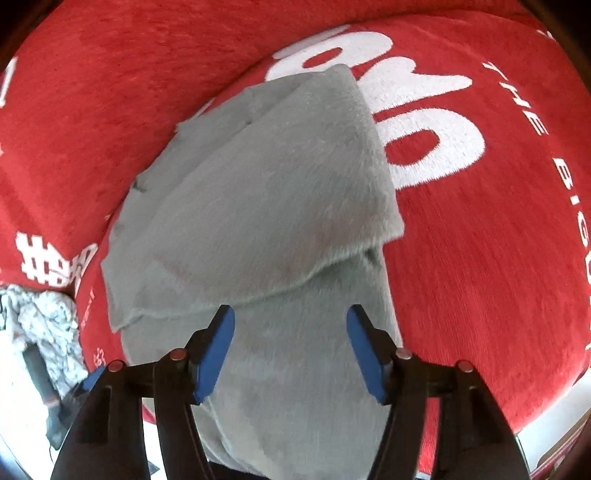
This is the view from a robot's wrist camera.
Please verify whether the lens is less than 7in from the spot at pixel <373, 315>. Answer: yes
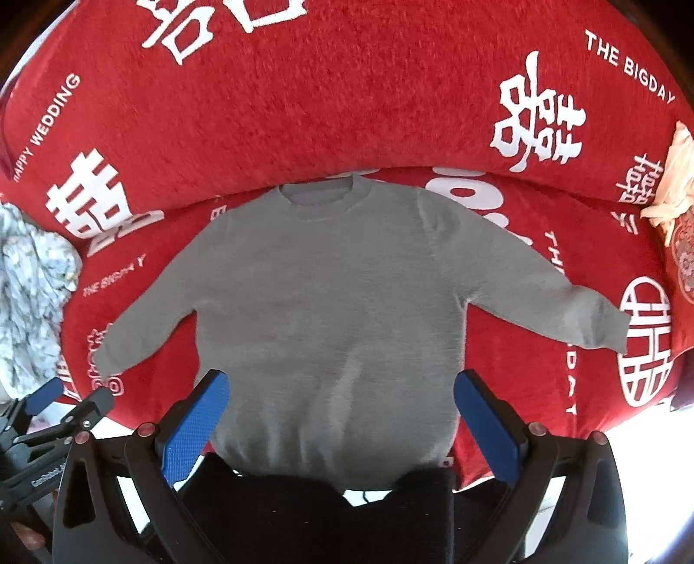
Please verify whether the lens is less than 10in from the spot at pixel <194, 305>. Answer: no
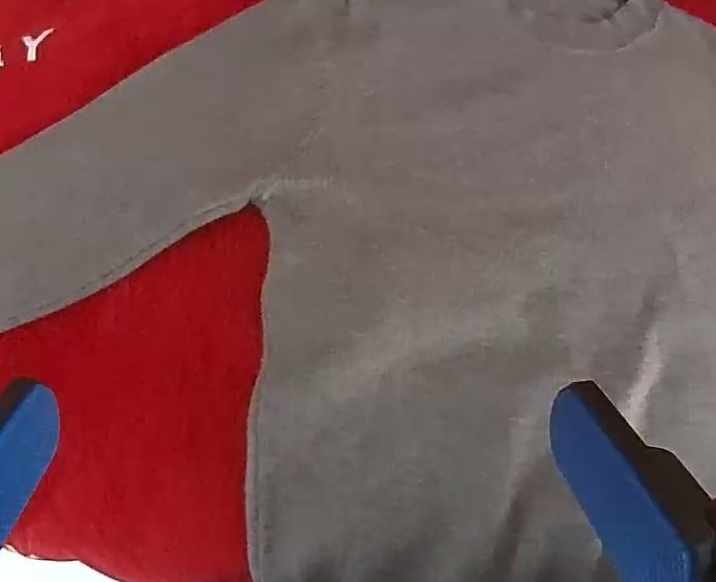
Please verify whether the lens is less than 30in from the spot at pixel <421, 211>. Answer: yes
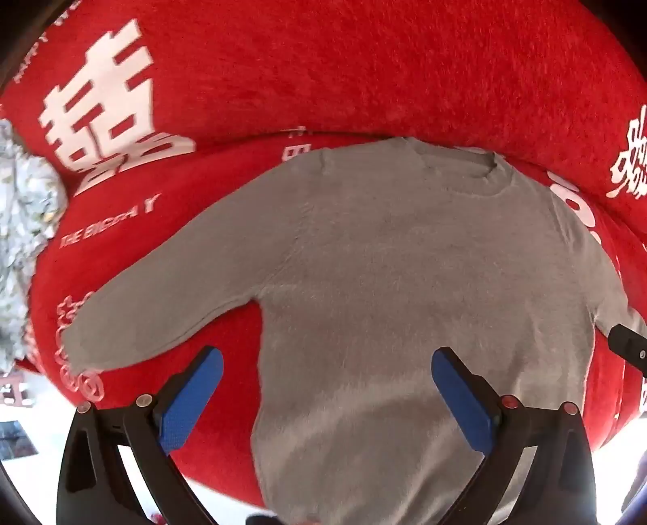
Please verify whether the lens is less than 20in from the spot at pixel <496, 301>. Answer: yes
